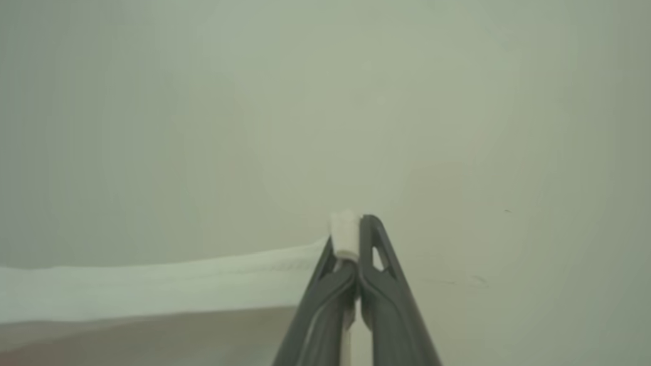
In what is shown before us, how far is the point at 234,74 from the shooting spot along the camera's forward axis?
56.2cm

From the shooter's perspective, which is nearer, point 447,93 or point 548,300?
point 548,300

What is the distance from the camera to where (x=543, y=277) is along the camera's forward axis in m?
0.390

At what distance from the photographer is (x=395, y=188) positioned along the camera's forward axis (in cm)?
46.6

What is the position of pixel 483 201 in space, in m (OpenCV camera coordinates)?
(0.205, 0.023, 0.432)

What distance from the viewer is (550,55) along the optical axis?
459mm

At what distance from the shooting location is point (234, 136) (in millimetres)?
533

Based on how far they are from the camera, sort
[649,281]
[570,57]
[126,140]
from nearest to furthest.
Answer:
1. [649,281]
2. [570,57]
3. [126,140]

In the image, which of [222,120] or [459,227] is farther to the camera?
[222,120]

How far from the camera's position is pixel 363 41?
53.5 centimetres

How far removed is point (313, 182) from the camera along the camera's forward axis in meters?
0.491

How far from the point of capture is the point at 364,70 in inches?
20.61

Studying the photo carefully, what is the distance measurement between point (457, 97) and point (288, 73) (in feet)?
0.816

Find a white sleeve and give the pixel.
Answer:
(115, 290)

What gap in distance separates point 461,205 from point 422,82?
185mm

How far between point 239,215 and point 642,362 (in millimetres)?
542

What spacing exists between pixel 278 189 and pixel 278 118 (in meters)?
0.106

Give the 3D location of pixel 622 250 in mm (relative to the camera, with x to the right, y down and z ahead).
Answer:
(360, 80, 370)
